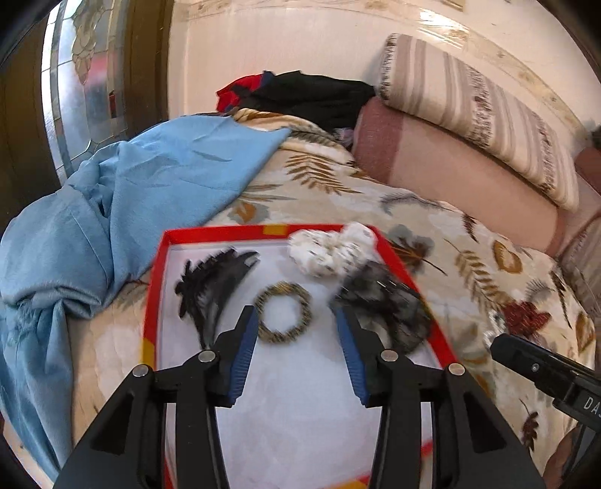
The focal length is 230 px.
I'd like the distance from the camera to pixel (367, 442). Reply in plain English.
132 mm, roughly.
How far is pixel (151, 299) from where the picture was taken? Reply in plain English.
Somewhere near 167 mm.
In terms of distance to the camera, which is greater: pixel (279, 388) or pixel (130, 260)? Reply in plain English.
Probably pixel (130, 260).
Estimate the distance that separates pixel (151, 299) and pixel (367, 442). Reply in plain English.
I get 216 mm.
Now find how far pixel (231, 430) is from pixel (334, 330). Reply in plain English.
Just about 126 mm.
i need the depth for pixel (334, 330)
Reply in plain English.
About 204 mm.
Which has the larger distance to the camera, pixel (231, 430) or pixel (393, 81)? Reply in plain English.
The farther one is pixel (393, 81).
